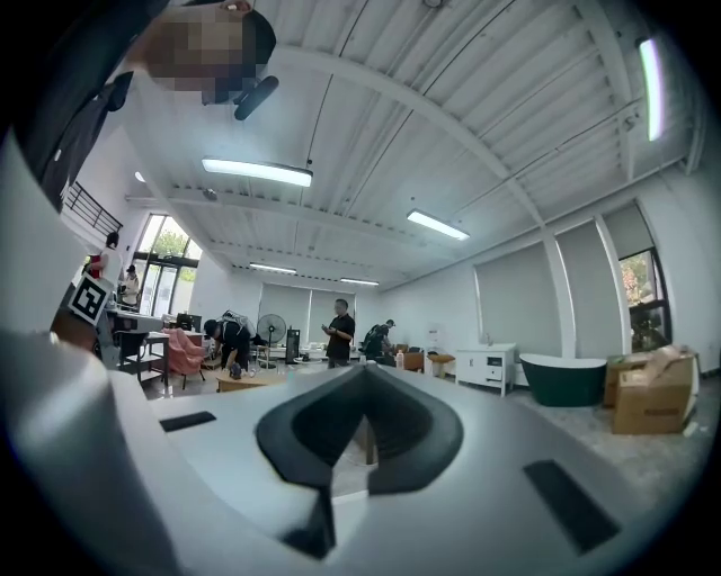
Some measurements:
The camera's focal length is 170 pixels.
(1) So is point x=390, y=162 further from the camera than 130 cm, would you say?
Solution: Yes.
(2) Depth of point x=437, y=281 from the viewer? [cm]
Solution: ~421.9 cm.
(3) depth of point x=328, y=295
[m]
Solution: ~6.114 m.
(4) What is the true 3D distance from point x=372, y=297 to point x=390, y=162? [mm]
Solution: ~5228 mm.
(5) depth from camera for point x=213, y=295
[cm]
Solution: ~438.1 cm.
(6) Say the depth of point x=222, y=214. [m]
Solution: ~2.281 m.
